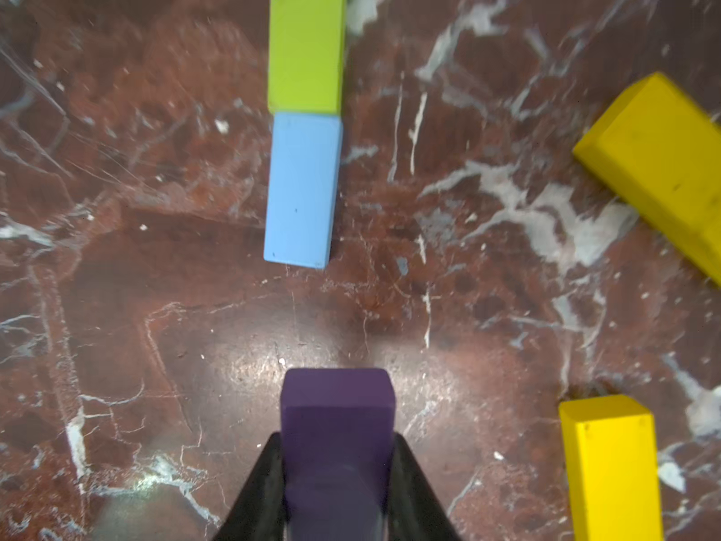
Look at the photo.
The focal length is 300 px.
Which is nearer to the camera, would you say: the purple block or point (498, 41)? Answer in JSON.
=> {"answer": "purple block"}
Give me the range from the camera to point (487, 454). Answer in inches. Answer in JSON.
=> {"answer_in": 6.3}
